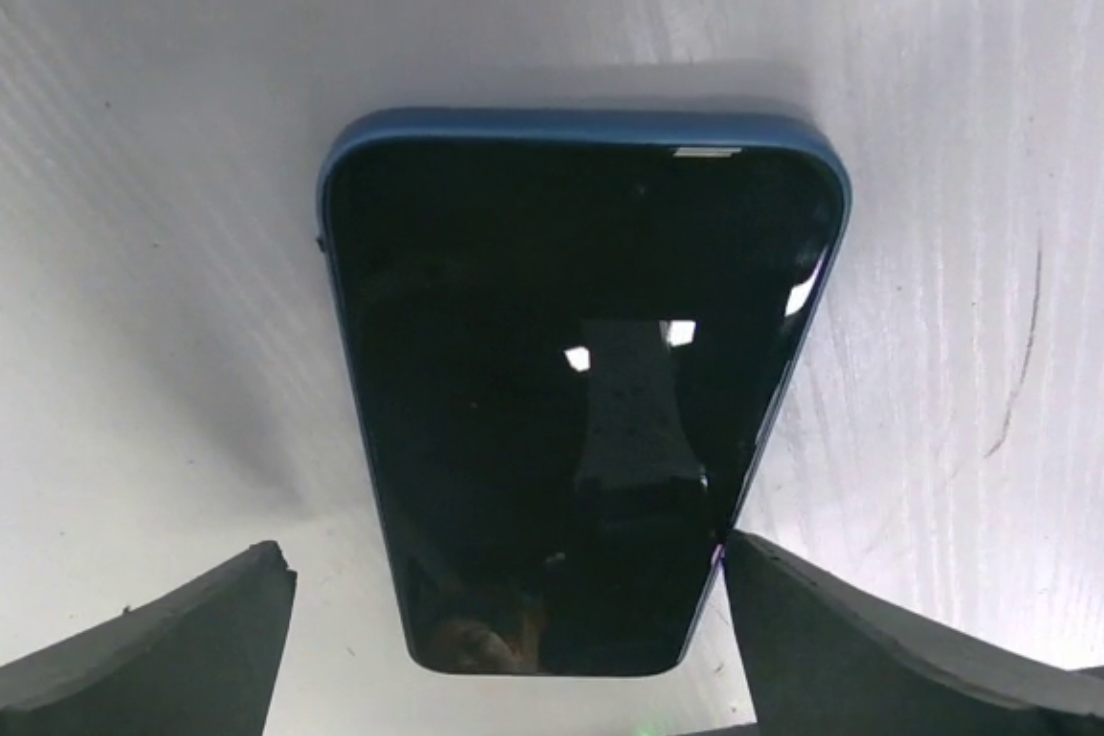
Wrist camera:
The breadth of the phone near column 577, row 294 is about 0.07 m.
